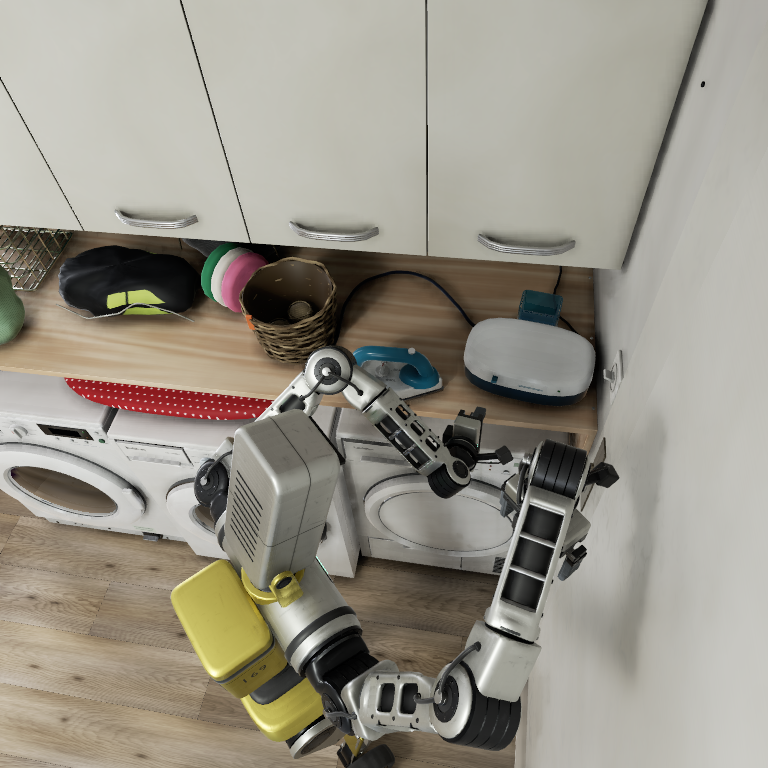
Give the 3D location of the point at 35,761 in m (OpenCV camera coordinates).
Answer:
(-1.091, 1.182, 2.018)

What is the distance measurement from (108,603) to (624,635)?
6.371ft

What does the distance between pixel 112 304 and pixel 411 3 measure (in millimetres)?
1040

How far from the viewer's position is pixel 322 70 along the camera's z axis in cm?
109.7

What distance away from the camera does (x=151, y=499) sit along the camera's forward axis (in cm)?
209.5

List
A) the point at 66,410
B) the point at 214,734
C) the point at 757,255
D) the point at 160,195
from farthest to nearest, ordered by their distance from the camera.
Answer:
the point at 214,734 → the point at 66,410 → the point at 160,195 → the point at 757,255

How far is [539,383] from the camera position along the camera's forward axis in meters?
1.405

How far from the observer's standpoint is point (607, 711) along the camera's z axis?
1.017m

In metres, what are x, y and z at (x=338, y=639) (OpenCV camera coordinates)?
(-0.070, 0.394, 0.994)

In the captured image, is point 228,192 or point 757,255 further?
point 228,192

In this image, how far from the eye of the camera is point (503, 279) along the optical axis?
171.5 centimetres

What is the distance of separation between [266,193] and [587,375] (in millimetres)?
786

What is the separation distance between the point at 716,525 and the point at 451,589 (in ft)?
5.618

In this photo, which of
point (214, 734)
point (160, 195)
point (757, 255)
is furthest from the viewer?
point (214, 734)

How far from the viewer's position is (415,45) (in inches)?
40.83

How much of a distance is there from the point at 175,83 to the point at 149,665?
6.052 feet

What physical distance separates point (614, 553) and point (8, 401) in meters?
1.615

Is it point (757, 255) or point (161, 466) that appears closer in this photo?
point (757, 255)

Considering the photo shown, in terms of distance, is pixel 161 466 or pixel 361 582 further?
pixel 361 582

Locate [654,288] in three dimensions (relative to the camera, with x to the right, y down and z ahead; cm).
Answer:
(45.2, -16.0, 107.7)

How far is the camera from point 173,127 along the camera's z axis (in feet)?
4.066

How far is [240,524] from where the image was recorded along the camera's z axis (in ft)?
3.003

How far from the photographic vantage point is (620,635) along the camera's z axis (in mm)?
986
